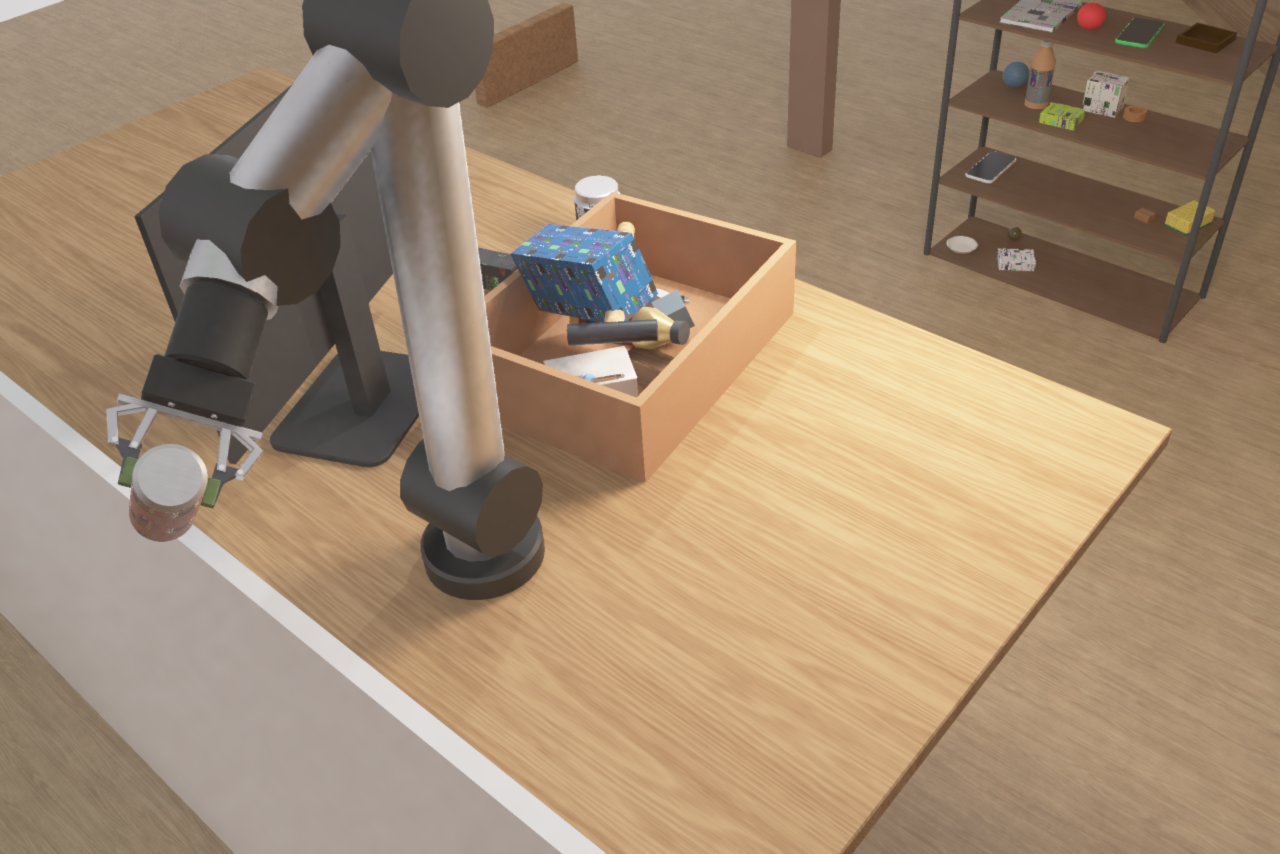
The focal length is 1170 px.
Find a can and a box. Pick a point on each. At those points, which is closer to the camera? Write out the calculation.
Can: at (166, 492), depth ~ 87.5 cm
Box: at (584, 272), depth ~ 143.9 cm
Comparison: 87.5 < 143.9
Closer to the camera: can
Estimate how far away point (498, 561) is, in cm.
128.1
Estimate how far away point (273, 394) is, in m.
1.344
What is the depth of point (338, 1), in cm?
91.7
